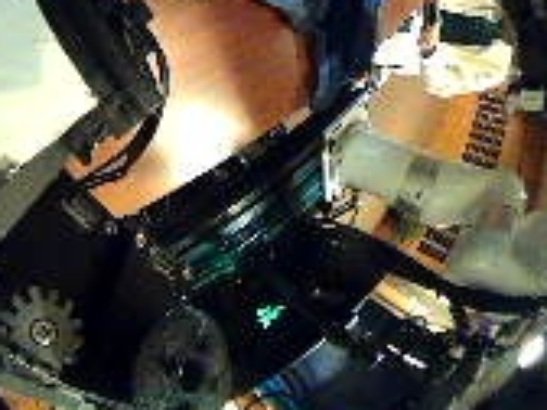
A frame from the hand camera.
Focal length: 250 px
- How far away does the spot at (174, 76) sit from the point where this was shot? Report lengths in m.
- Around 0.120 meters
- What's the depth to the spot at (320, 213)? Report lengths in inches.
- Around 20.2 inches
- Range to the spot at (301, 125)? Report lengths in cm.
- Around 38.0 centimeters
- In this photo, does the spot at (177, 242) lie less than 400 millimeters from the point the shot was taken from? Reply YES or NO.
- YES
